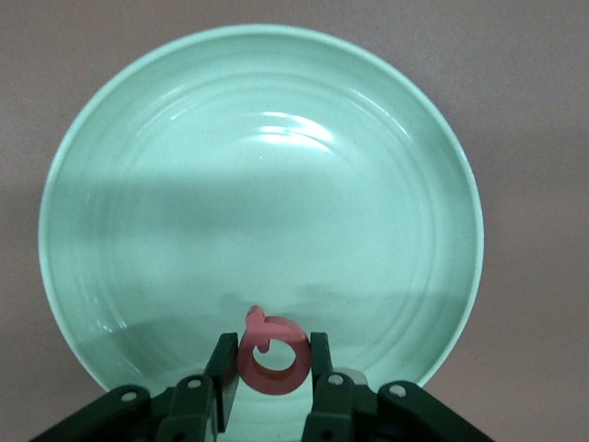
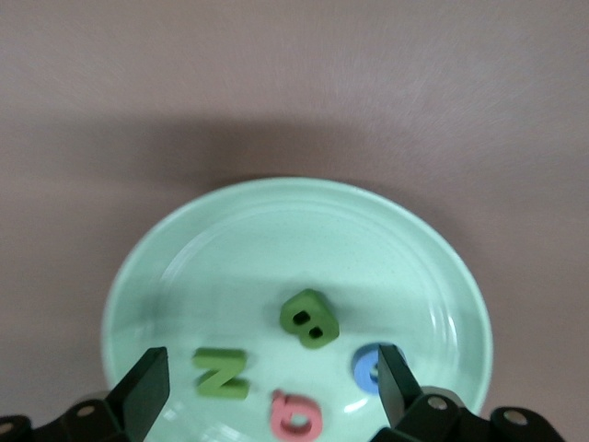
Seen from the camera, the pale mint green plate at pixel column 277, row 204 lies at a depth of 17.9 cm.
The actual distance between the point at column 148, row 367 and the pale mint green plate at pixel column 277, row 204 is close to 9.1 cm.
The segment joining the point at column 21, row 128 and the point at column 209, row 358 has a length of 16.0 cm.
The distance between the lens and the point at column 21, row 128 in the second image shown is 18.5 cm.
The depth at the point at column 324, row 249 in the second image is 18.9 cm.
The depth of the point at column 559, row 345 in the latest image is 20.0 cm.
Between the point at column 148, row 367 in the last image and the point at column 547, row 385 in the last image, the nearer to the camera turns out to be the point at column 148, row 367 in the last image.
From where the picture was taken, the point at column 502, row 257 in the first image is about 18.7 cm away.
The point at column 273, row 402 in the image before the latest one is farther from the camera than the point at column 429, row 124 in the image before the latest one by 3.8 cm.
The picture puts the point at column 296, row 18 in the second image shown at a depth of 16.3 cm.
